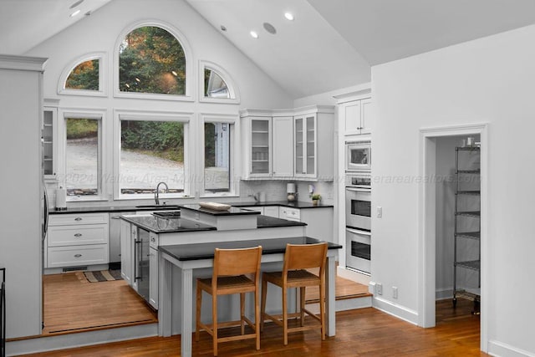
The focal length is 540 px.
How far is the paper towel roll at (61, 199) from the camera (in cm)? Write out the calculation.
Edge pixels: (61, 187), (61, 209)
Physical size ≈ 33.0 cm
Size in pixels = 209 - 187 = 22 px
Distance from the camera = focal length × physical size / size in pixels = 540 × 33.0 / 22 = 810.0 cm
